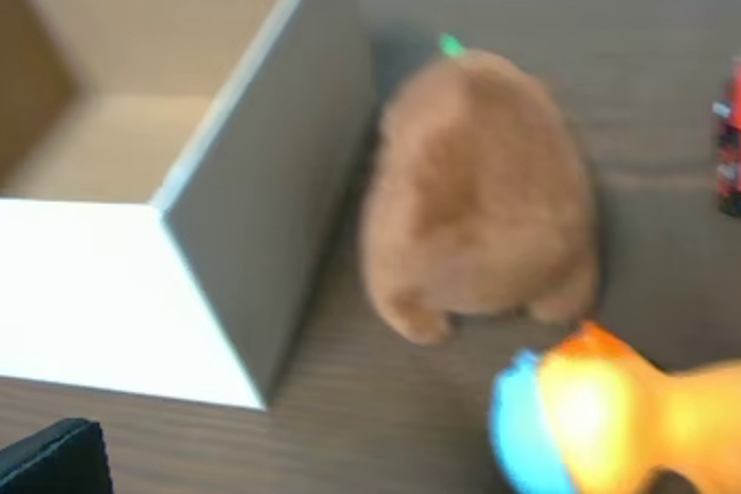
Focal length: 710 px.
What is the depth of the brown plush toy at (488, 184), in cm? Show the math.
True span ≈ 7.5 cm
Endpoints: (367, 203), (586, 169)
Span in pixels = √((586 - 367)² + (203 - 169)²) = 222 px
Distance from the camera = focal length × true span / span in pixels = 710 × 7.5 / 222 = 24.0 cm
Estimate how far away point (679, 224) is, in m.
0.296
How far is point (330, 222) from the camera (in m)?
0.316
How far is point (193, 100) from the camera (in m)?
0.393
